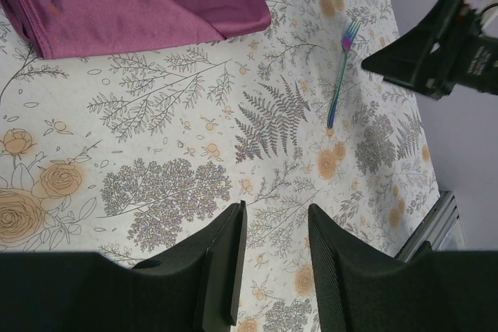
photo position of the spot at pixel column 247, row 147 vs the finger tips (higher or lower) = higher
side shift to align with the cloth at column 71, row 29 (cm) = 16 left
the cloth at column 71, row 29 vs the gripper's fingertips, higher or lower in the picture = higher
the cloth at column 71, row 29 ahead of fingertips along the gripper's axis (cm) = 15
